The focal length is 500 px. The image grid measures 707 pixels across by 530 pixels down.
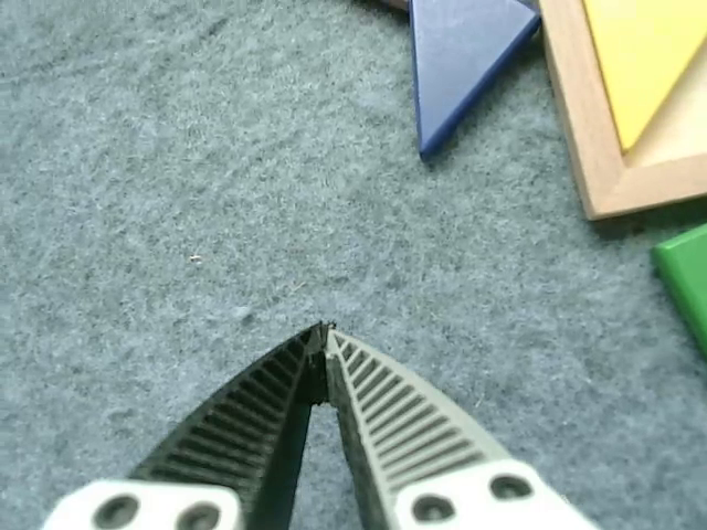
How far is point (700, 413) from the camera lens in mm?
119

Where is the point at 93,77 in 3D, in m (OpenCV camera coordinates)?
(-0.090, -0.065, 0.175)

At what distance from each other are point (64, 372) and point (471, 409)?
5.20 inches

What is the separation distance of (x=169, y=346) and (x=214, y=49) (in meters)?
0.097

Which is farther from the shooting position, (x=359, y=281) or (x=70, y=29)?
(x=70, y=29)

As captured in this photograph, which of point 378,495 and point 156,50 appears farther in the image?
point 156,50

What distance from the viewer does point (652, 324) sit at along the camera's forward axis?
0.124m

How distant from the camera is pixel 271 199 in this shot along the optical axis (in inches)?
6.05

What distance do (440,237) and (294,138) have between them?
5.4 cm

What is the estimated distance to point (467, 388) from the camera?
0.431 feet

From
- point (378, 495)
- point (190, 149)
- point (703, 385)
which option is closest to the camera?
point (378, 495)

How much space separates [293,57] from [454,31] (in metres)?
0.049

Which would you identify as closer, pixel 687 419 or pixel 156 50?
pixel 687 419

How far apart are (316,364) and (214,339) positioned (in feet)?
0.166

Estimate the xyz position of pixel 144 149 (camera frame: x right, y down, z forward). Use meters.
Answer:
(-0.070, -0.038, 0.167)

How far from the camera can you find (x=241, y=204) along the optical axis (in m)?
0.156

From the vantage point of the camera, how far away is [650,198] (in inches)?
4.67

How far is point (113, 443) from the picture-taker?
0.160 metres

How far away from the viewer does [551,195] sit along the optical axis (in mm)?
133

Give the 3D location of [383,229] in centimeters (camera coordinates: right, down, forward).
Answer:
(0.9, -1.0, 14.4)

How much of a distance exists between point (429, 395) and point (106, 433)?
117mm

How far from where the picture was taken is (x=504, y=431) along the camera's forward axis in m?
0.130

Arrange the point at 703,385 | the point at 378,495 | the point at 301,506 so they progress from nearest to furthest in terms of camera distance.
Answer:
1. the point at 378,495
2. the point at 703,385
3. the point at 301,506
